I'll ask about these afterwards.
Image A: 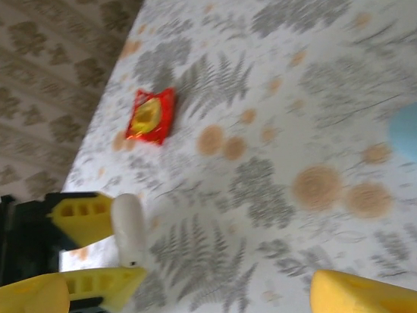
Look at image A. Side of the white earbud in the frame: left.
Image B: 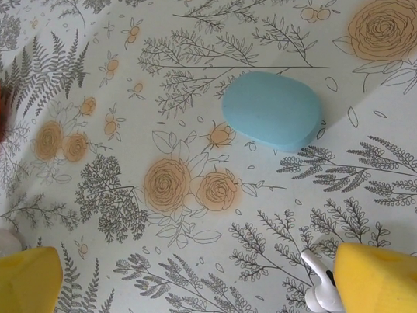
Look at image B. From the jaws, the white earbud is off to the right as seen in the photo.
